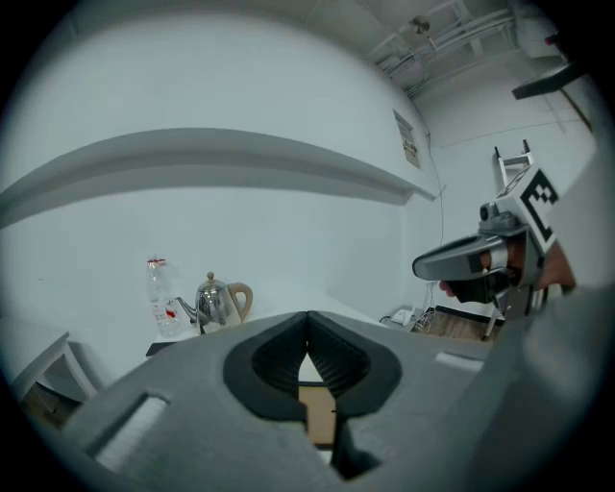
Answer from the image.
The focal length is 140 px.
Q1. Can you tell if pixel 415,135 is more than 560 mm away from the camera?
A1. Yes

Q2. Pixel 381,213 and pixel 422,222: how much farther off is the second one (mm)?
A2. 260

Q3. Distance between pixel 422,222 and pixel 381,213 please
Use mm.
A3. 671

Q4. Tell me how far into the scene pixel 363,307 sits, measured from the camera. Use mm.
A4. 925

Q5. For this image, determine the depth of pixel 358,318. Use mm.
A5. 502

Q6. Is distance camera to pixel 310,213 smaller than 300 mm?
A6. No

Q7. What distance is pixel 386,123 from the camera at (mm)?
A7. 812

